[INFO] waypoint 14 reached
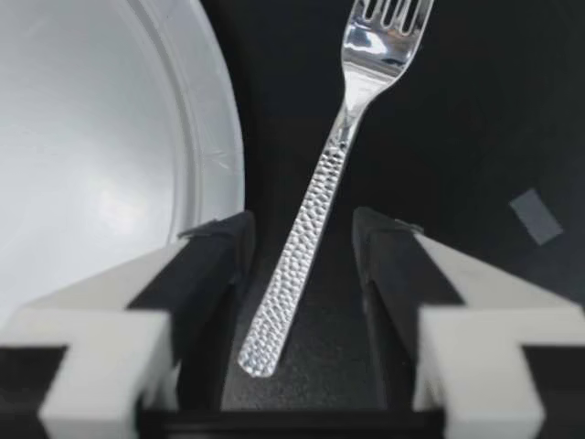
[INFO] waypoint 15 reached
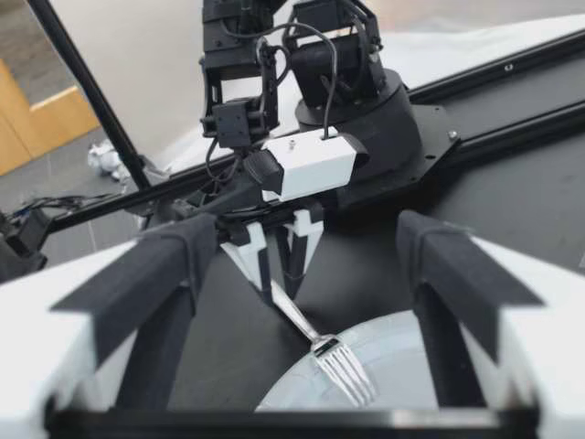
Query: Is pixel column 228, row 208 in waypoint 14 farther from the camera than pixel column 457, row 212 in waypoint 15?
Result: No
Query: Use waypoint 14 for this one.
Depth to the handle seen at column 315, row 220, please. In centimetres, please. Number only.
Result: 22.4
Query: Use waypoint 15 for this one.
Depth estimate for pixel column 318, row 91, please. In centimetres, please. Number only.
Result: 57.6
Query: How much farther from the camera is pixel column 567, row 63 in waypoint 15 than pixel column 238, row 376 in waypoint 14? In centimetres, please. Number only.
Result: 47.5
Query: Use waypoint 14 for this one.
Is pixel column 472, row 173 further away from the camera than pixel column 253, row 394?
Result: No
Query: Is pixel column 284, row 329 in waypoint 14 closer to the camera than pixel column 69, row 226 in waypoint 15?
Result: Yes
